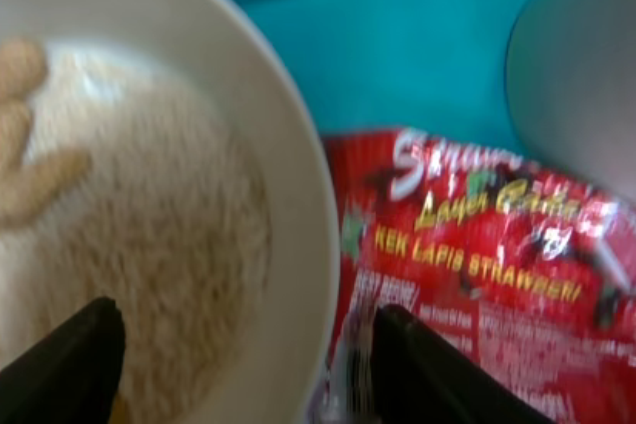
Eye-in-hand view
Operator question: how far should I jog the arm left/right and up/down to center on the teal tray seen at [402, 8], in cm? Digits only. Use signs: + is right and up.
(+4.2, +4.7)
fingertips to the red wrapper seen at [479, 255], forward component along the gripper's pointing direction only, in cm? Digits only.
2.0
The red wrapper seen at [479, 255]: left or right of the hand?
right
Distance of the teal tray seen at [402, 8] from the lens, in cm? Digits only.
13.3
